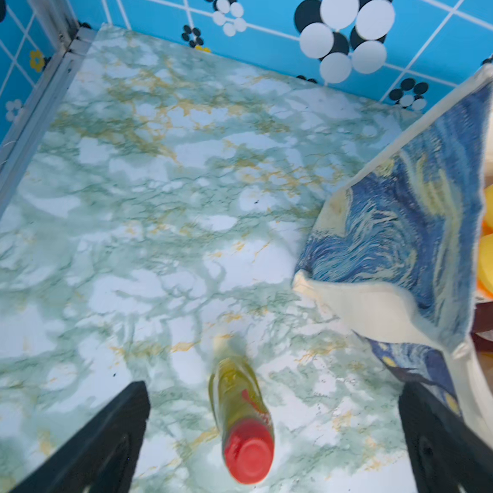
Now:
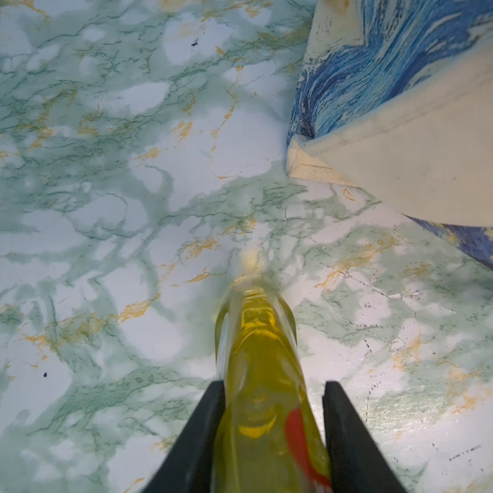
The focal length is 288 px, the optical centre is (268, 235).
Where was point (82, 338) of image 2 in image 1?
[145, 356]
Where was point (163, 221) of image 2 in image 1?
[214, 295]
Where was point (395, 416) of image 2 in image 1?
[328, 463]
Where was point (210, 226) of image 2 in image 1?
[241, 306]
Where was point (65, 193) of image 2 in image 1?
[161, 264]
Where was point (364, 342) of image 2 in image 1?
[317, 405]
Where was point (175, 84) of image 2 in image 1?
[240, 220]
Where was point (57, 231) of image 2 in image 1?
[150, 284]
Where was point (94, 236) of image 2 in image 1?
[171, 294]
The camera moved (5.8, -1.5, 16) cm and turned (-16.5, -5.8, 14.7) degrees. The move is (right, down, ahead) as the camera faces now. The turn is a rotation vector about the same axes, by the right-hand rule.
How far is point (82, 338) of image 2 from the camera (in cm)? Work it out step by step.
Match in image 1: (145, 356)
Lens distortion: small, but non-square pixels can throw off triangulation
Estimated depth: about 21.8 cm
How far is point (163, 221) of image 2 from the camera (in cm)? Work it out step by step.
Match in image 1: (214, 295)
Lens distortion: small
Without the rotation = (214, 295) rotated by (16.5, 5.8, -14.7) degrees = (250, 219)
Disparity in x = 250 - 163 = 87 px
Pixels from centre = 250 - 268 = -18 px
Depth = (focal length * move right - pixels from centre * move ahead) / disparity = (288 * 5.8 - (-18) * 16) / 87 = (1670.4 - (-288)) / 87 = 1958.4 / 87 = 22.5 cm
